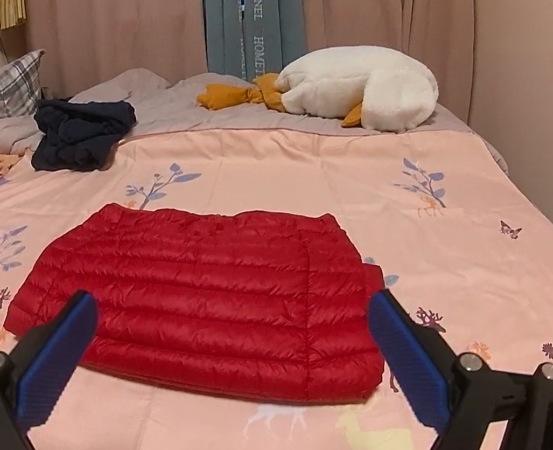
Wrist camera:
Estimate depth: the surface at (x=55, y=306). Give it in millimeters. 309 mm
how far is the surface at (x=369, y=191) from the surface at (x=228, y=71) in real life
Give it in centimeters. 106.1 cm
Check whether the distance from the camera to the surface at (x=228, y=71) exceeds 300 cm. no
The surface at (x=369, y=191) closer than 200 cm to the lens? yes
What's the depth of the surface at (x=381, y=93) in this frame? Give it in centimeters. 80.3 cm
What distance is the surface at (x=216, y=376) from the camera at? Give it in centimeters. 27.8 cm
